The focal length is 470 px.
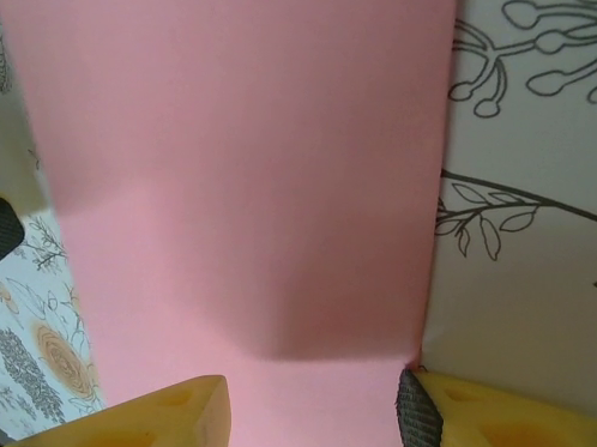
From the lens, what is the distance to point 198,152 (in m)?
0.10

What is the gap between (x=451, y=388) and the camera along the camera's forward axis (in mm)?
81

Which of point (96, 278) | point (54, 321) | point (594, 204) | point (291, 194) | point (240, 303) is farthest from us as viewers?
point (54, 321)

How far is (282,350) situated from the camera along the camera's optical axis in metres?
0.11

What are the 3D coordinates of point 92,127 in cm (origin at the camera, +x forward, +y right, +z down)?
(11.5, -5.0, -2.4)

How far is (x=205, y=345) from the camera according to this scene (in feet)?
0.41

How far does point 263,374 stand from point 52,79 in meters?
0.09

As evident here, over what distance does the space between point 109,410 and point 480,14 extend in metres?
0.08

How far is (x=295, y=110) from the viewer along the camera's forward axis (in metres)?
0.08

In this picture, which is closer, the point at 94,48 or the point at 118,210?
the point at 94,48

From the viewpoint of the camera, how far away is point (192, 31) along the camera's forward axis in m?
0.08

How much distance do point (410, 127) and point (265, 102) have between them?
2.6 cm

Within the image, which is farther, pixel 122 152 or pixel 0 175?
pixel 0 175

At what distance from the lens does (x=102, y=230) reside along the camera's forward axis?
0.14 metres

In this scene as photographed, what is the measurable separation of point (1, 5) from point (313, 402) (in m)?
0.12

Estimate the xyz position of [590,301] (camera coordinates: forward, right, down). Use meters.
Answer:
(0.065, 0.042, 0.011)

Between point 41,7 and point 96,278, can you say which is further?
point 96,278

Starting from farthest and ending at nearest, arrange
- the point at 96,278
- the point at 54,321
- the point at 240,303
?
the point at 54,321
the point at 96,278
the point at 240,303

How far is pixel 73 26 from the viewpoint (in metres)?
0.10

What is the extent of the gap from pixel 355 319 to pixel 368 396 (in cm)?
1.9

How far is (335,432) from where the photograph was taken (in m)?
0.11

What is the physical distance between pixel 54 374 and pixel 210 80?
0.638 ft

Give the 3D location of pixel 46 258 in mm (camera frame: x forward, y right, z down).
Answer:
(170, -91, 12)
